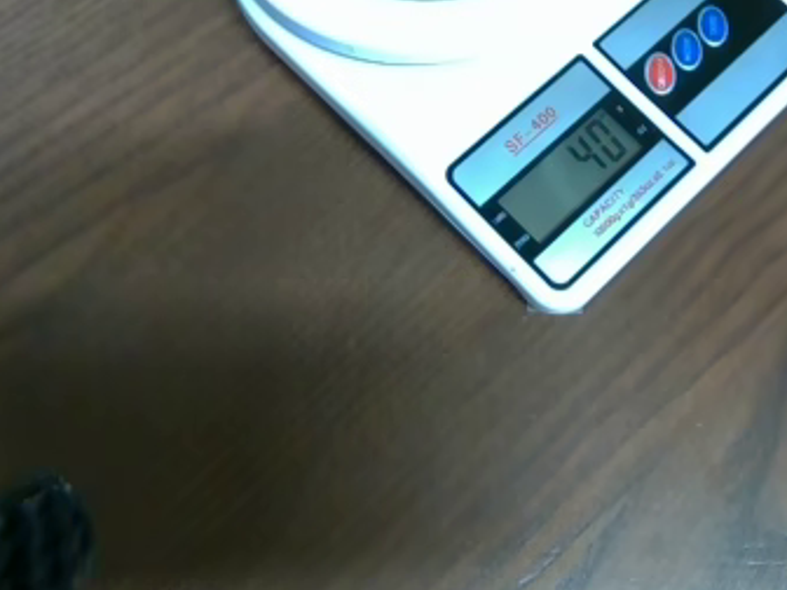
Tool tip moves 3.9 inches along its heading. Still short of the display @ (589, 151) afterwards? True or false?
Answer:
true
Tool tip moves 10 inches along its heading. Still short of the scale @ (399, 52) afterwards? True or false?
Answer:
false
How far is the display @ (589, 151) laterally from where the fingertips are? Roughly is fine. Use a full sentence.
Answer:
To line the gripper up with the display @ (589, 151), it needs to move 2 inches right.
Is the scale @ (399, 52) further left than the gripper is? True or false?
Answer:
true
